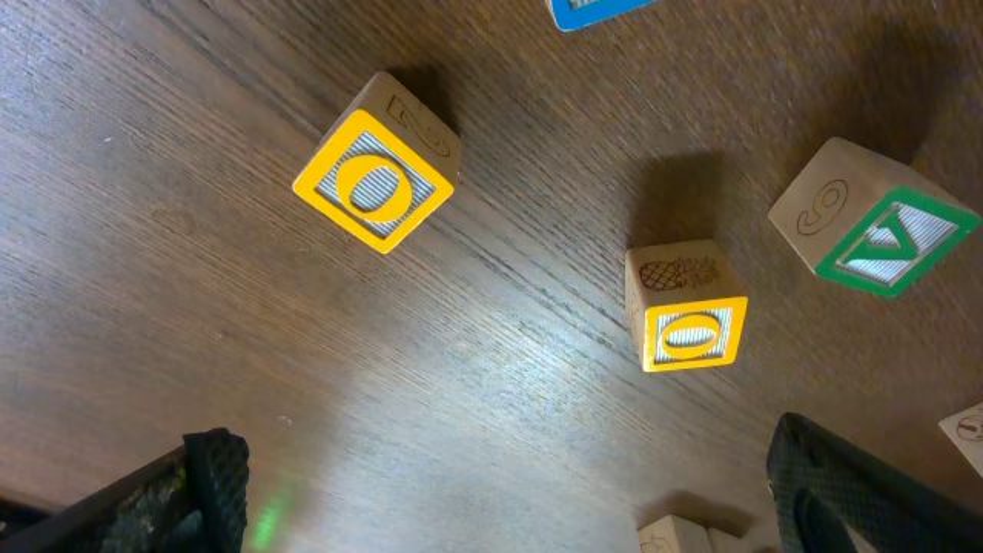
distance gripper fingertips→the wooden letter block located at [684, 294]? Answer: The wooden letter block located at [684, 294] is 8.5 centimeters away.
